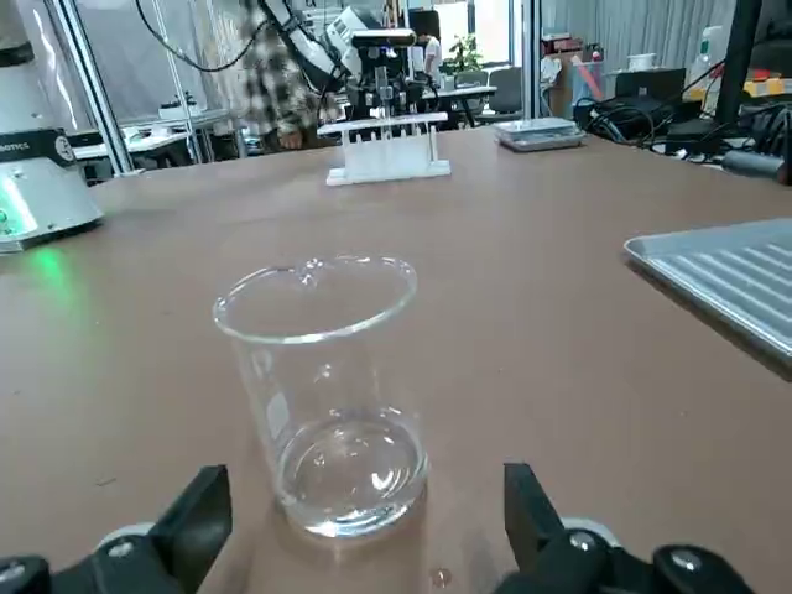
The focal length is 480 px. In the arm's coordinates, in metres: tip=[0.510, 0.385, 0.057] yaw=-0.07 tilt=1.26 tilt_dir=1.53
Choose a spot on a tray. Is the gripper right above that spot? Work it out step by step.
Tray: at (733, 269)
Going straight down, the gripper lands at: (389, 578)
Error right in the image ≈ 0.271 m
Error up in the image ≈ 0.232 m
Image right, in the arm's axes = (cos(yaw), sin(yaw)) = (cos(-0.07), sin(-0.07)) = (0.998, -0.070)
Image up, in the arm's axes = (-sin(yaw), cos(yaw)) = (0.070, 0.998)
Move = error right × image right + error up × image up = 0.271 × (0.998, -0.070) + 0.232 × (0.070, 0.998) = (0.287, 0.213) m
New position = tip + move = (0.510, 0.385) + (0.287, 0.213) = (0.797, 0.598) m
Distance to move = √(0.287² + 0.213²) = 0.357 m
Lined up (within 0.02 m)? 0.357 ≥ 0.02, so no
